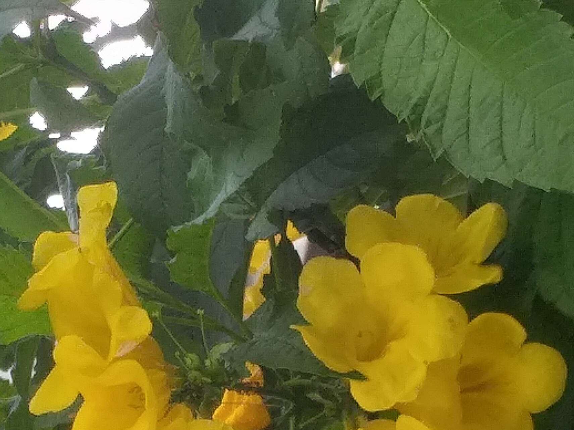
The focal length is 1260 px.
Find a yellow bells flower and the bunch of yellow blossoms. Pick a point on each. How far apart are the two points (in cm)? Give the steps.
Yellow bells flower: at (379, 321), depth ≈ 33.6 cm
Bunch of yellow blossoms: at (140, 414), depth ≈ 34.2 cm
Difference in the image plane ≈ 6.9 cm
Depth difference = 34.2 − 33.6 = 0.6 cm
Total distance = √(difference in the image plane² + depth difference²) = √(6.9² + 0.6²) = 6.9 cm
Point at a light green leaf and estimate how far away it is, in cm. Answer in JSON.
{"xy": [479, 66], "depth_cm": 29.3}
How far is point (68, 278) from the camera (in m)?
0.340
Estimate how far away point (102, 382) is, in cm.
33.4
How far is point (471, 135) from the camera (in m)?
0.296
